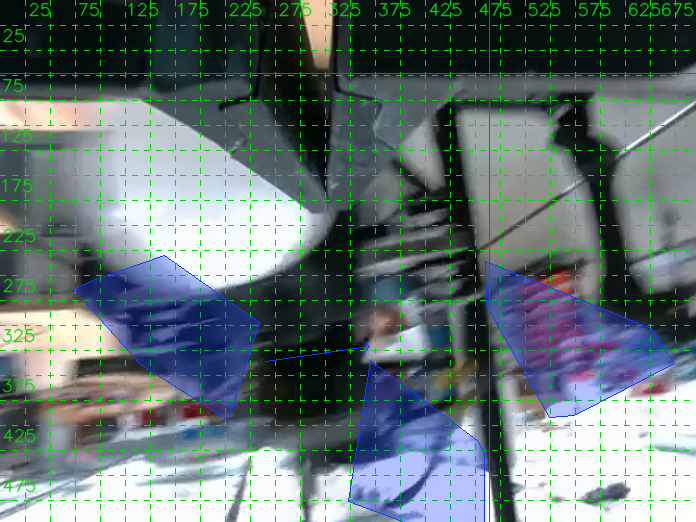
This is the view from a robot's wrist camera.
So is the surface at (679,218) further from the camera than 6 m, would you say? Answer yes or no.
No
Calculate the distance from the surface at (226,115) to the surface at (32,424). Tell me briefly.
5.18 m or so.
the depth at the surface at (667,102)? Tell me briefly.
The depth is 2.03 m.
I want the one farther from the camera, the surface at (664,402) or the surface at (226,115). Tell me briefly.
Probably the surface at (664,402).
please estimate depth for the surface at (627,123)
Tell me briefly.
2.20 m.
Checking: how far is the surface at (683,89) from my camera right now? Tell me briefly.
It's about 1.94 m away.
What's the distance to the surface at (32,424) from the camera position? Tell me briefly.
Close to 4.22 m.
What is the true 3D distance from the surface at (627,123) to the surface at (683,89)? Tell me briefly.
About 0.28 m.
